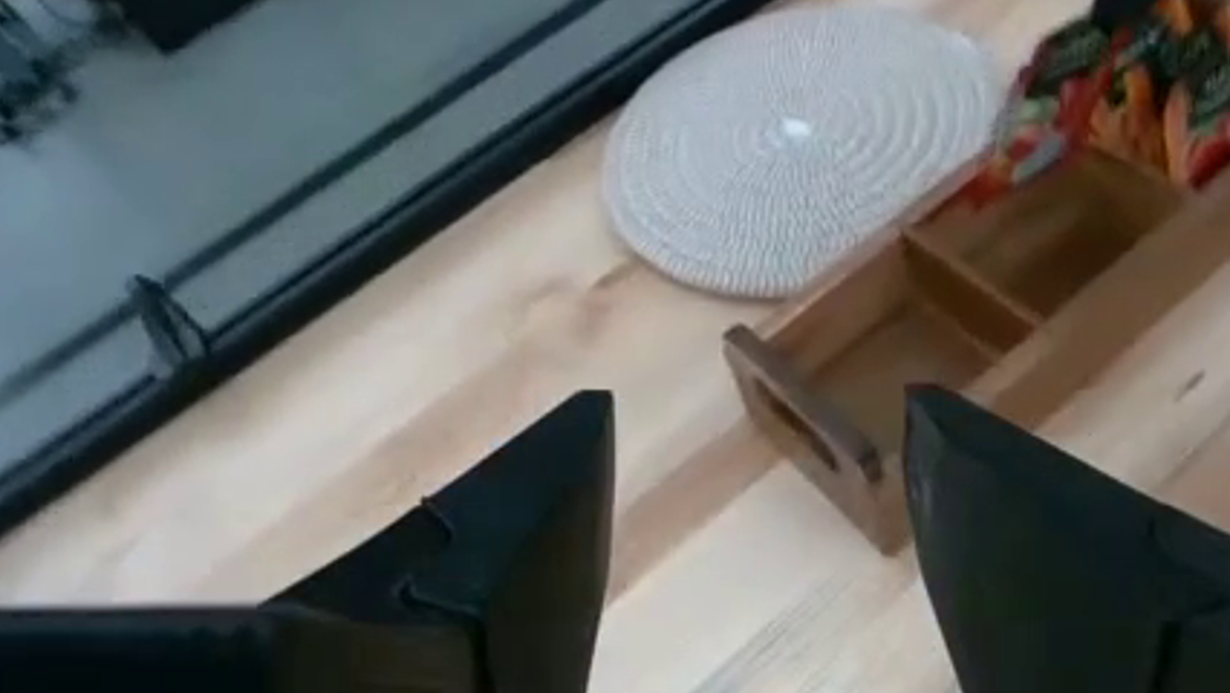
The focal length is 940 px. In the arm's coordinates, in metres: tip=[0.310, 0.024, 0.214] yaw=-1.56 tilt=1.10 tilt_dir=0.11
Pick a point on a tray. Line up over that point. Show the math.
Tray: pixel (1063, 264)
Where the gripper would land: below the image
Gap right in the image: about 0.104 m
Gap up in the image: about 0.195 m
Image right, in the arm's axes = (cos(yaw), sin(yaw)) = (cos(-1.56), sin(-1.56)) = (0.011, -1.000)
Image up, in the arm's axes = (-sin(yaw), cos(yaw)) = (1.000, 0.011)
Move = gap right * image right + gap up * image up = 0.104 * (0.011, -1.000) + 0.195 * (1.000, 0.011) = (0.196, -0.102) m
New position = tip + move = (0.310, 0.024) + (0.196, -0.102) = (0.506, -0.078) m
Distance to move = sqrt(0.196^2 + (-0.102)^2) = 0.221 m
Lined up before the move (within 0.02 m)? 0.221 >= 0.02, so no
